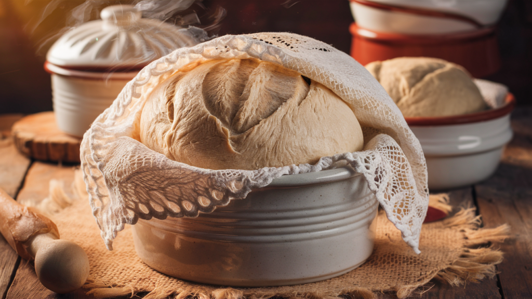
Query: How much extra distance from the camera does the second dough ball at (428, 86) have compared with the white ceramic bowl at (269, 233) (meters)? Use a full sentence.
Result: Behind the white ceramic bowl at (269, 233), at a greater camera distance, sits the second dough ball at (428, 86), by 0.250 m.
Query: How much extra distance from the camera does the ceramic lid at (117, 41) have compared with the round dough loaf at (247, 118) (meters)? Use a full sentence.
Result: Behind the round dough loaf at (247, 118), at a greater camera distance, sits the ceramic lid at (117, 41), by 0.316 m.
Query: How much extra distance from the camera does the round wood slice trivet at (44, 139) have compared with the point at (348, 214) (meters)? Use a full sentence.
Result: Behind the point at (348, 214), at a greater camera distance, sits the round wood slice trivet at (44, 139), by 0.370 m.
Query: How much extra distance from the camera does the point at (344, 29) have compared with the point at (284, 126) (meters)? Use a full sentence.
Result: Behind the point at (284, 126), at a greater camera distance, sits the point at (344, 29), by 0.698 m.
Query: From the camera, how far is the point at (448, 10) (meters)? Use a full sentence.
Result: In camera coordinates, the point at (448, 10) has a depth of 1.033 m.
